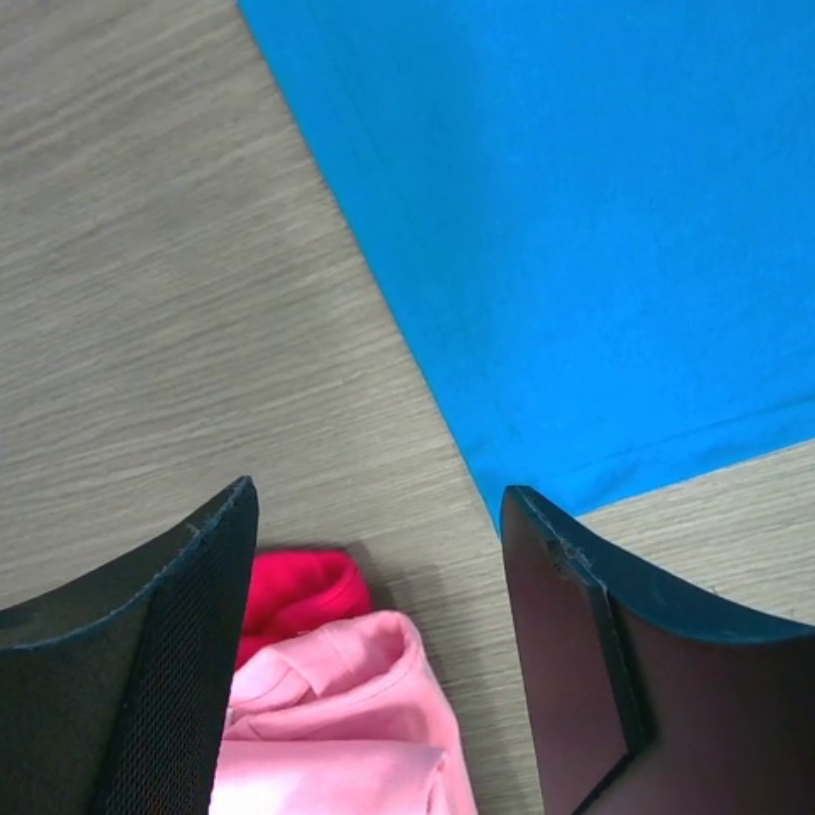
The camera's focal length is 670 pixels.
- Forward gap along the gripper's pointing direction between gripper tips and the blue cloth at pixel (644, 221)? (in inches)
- 4.2 in
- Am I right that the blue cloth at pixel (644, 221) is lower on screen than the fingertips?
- no
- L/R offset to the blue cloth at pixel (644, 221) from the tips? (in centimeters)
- right: 8.5 cm
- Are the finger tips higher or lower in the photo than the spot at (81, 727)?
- higher
